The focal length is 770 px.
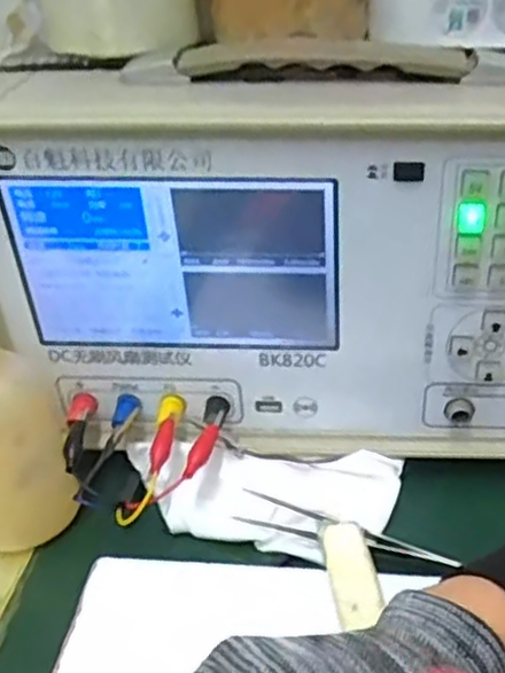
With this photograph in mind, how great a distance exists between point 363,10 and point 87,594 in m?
0.32

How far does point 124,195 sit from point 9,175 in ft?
0.17

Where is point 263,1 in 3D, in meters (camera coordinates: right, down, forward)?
(0.007, -0.161, 0.403)

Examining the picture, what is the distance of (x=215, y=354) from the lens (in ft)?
1.36

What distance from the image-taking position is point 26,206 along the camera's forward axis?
387 millimetres

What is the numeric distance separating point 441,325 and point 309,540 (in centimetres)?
12.9

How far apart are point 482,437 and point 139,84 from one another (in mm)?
252

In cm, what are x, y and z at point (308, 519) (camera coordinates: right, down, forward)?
(2.9, 9.5, 38.8)

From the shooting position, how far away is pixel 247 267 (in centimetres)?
38.6

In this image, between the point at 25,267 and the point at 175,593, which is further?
the point at 25,267

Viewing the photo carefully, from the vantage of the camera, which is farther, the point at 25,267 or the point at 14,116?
the point at 25,267

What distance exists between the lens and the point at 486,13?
38.2 cm

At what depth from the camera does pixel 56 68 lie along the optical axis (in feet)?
1.41

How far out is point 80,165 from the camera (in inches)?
14.52

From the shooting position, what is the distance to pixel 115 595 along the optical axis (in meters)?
0.35

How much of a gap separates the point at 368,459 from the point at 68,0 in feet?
0.91

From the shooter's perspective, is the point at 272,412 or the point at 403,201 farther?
the point at 272,412

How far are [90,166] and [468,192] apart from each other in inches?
6.69

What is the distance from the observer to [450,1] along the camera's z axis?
385 millimetres

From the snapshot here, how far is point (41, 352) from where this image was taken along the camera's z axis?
427mm

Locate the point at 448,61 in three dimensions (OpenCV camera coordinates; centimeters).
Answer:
(9.3, -12.8, 37.6)
